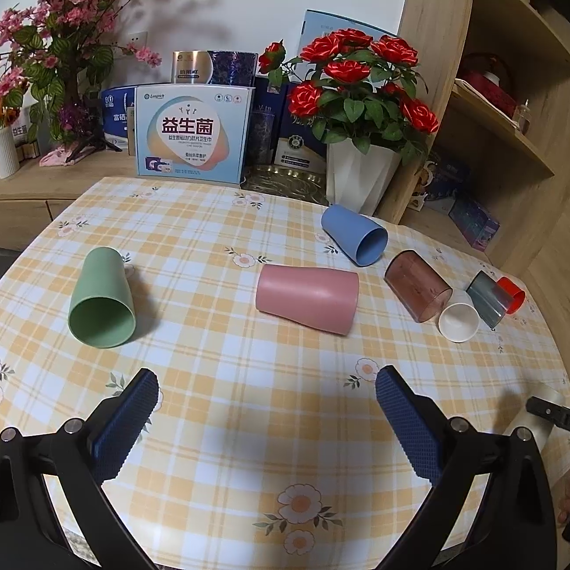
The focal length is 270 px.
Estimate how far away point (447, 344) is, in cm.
32.4
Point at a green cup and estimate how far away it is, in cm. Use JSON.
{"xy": [102, 315], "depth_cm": 25.8}
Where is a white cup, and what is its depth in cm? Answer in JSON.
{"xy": [458, 323], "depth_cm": 32.5}
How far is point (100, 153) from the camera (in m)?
0.689
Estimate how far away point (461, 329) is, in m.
0.323
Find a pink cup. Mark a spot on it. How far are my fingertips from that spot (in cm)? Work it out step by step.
Where the fingertips would meet: at (264, 361), depth ≈ 13.1 cm
Pink cup: at (319, 297), depth ≈ 26.7 cm
Forward = object depth - fingertip depth = 26.7 - 13.1 = 13.6 cm
Right of the fingertips ≈ 5.4 cm
Down from the fingertips ≈ -2.8 cm
Total distance = sqrt(forward^2 + right^2 + down^2) = sqrt(13.6^2 + 5.4^2 + (-2.8)^2) = 14.9 cm
